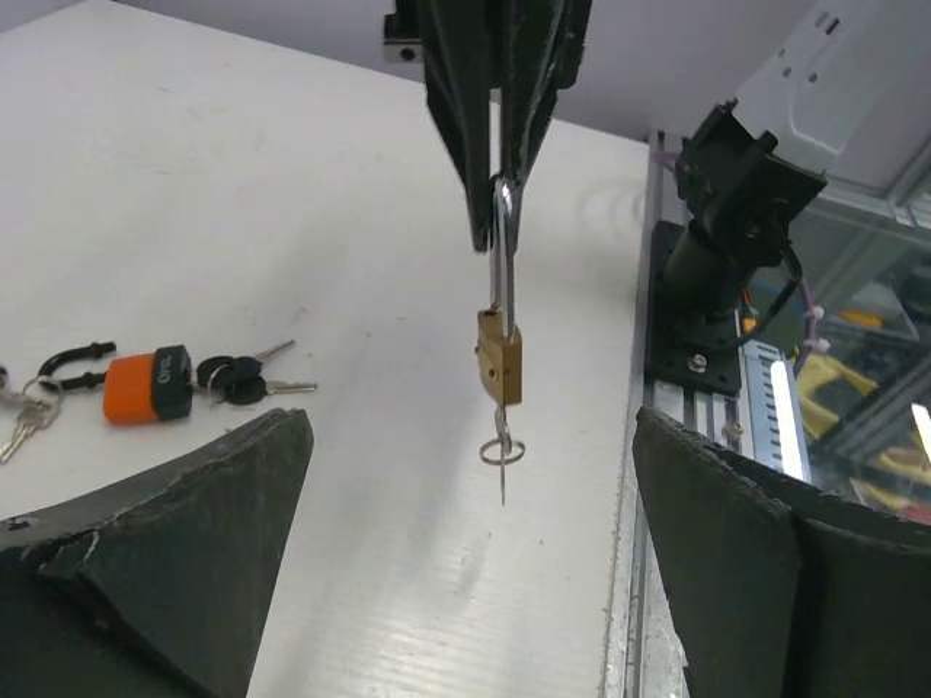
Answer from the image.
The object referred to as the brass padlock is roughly 0.034m long.
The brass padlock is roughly 0.017m across.
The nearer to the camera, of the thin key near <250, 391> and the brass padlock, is the brass padlock.
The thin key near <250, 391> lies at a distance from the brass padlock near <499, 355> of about 0.203m.
